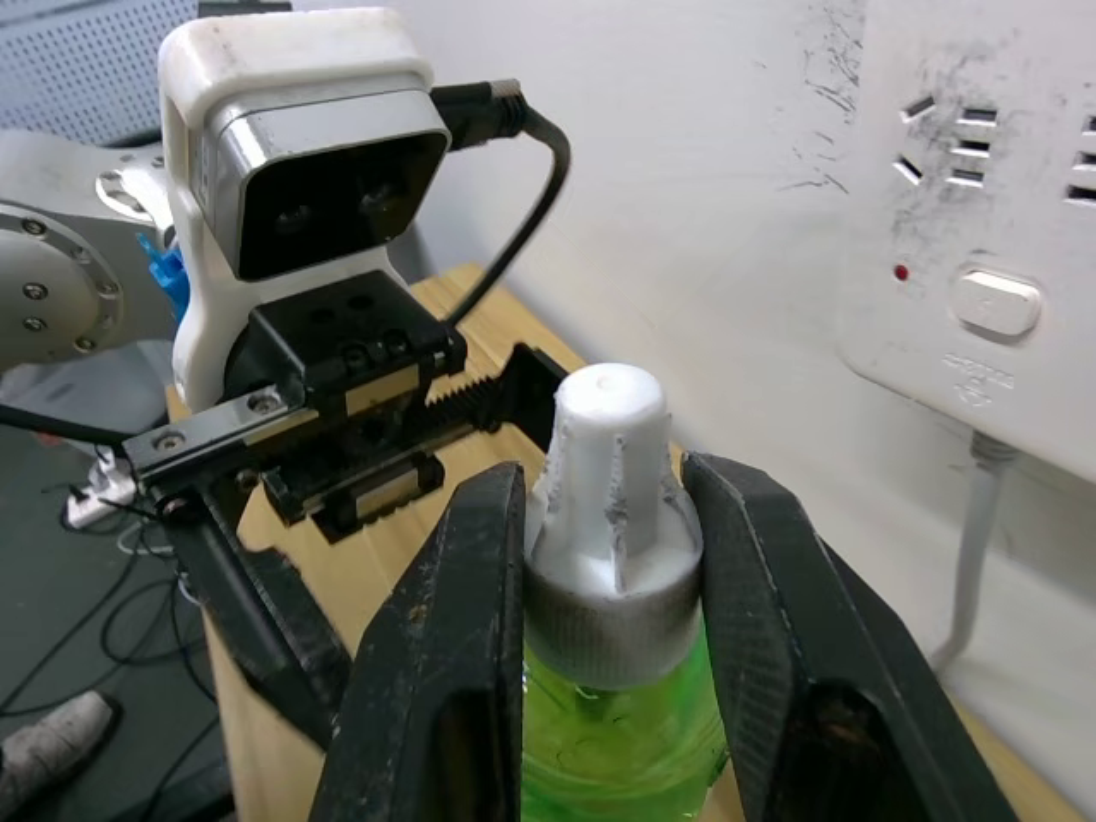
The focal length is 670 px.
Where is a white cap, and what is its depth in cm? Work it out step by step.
Location: (610, 518)
Edges: (613, 365), (613, 689)
Span in the image = 689 - 365 = 324 px
Actual span ~ 4.4 cm
Distance from the camera = focal length * actual span / span in the image = 670 * 4.4 / 324 = 9.1 cm
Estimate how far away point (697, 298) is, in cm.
35.8
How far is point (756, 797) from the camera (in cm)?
6.8
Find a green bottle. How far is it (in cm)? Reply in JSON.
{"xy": [625, 744], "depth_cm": 10.6}
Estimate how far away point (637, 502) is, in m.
0.084
